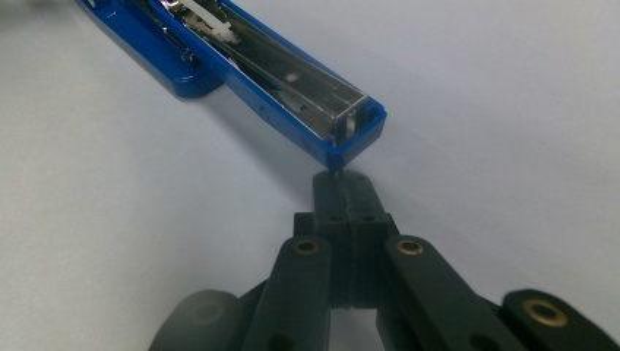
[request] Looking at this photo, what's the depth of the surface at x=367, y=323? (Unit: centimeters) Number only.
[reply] 9.8
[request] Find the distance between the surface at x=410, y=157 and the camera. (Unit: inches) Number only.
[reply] 5.1
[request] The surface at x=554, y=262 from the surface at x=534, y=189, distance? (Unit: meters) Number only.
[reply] 0.028
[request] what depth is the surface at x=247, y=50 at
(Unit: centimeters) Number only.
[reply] 11.5
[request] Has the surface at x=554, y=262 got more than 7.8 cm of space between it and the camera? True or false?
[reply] true
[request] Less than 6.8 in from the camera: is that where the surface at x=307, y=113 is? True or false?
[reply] true
